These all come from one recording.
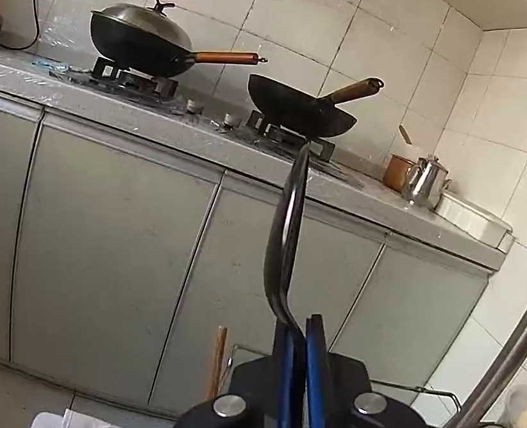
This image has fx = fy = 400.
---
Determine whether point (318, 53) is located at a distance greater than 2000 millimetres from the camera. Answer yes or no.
No
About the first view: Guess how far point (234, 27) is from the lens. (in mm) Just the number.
1193
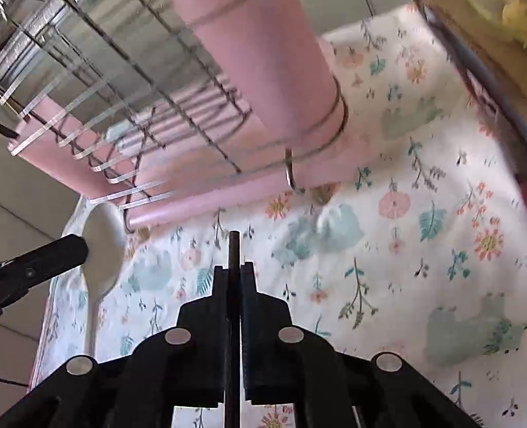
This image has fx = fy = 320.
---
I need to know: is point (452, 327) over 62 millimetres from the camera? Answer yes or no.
Yes
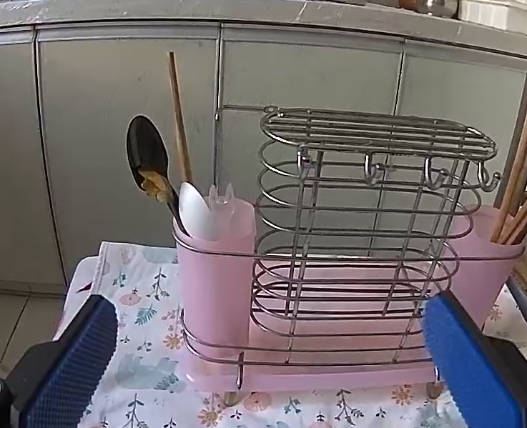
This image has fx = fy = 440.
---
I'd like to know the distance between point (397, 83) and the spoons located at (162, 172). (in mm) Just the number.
774
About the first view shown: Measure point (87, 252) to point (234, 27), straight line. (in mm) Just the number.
850
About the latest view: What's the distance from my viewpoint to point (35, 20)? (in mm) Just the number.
746
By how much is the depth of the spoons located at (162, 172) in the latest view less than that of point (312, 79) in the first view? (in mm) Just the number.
1003
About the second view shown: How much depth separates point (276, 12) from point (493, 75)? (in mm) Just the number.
61
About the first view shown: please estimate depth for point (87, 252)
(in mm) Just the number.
781
